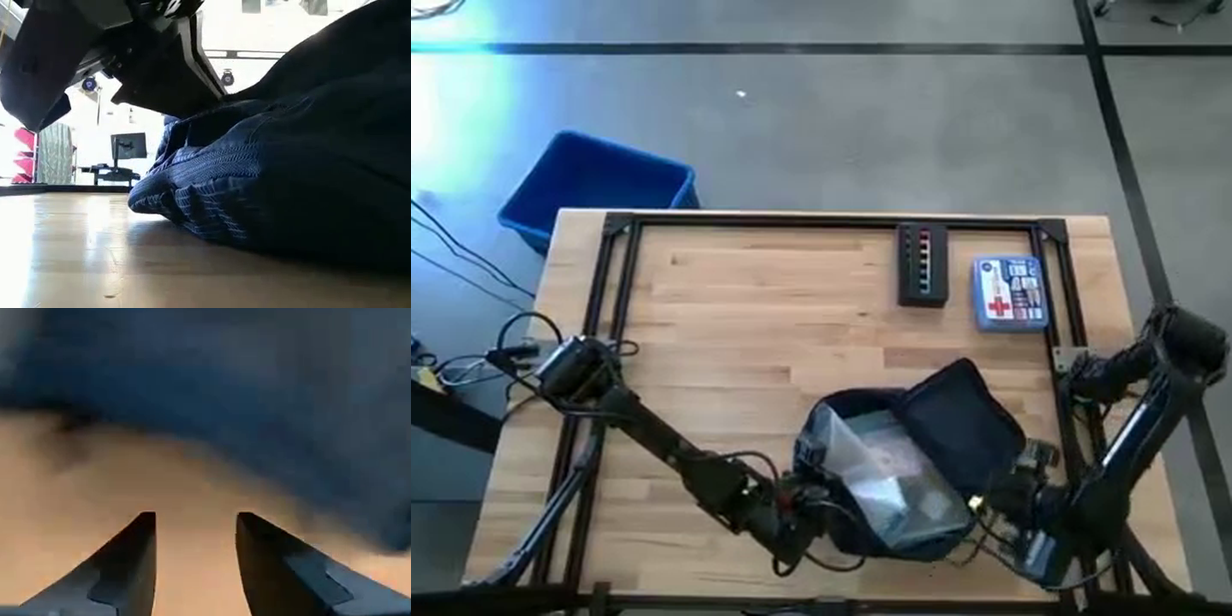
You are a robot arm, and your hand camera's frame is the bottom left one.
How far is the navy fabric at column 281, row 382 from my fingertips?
around 89 mm

